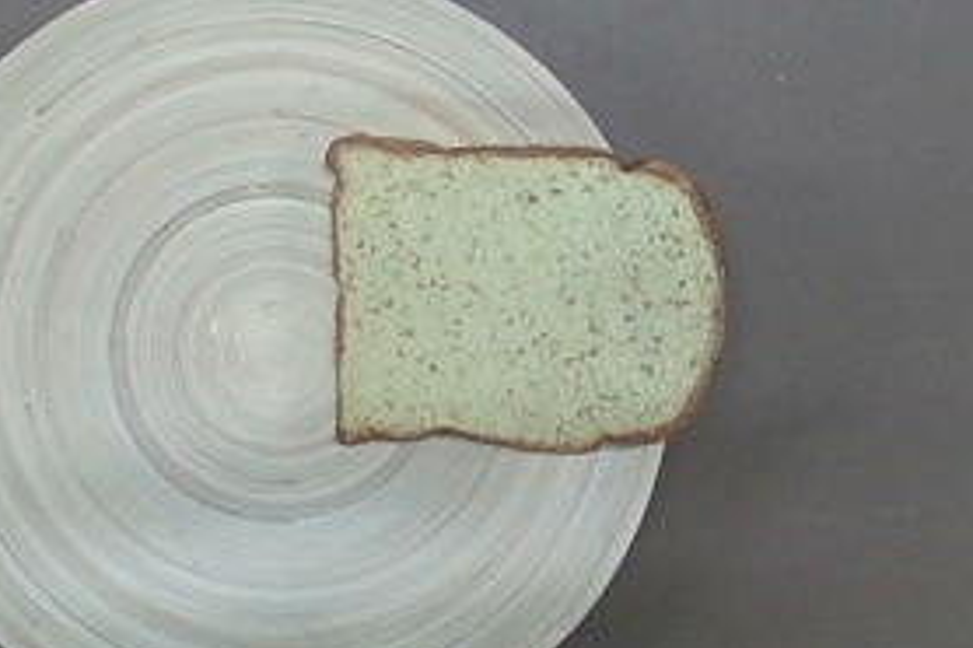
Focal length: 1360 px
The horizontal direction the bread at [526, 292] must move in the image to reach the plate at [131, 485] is left.
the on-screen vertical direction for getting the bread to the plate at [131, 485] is down
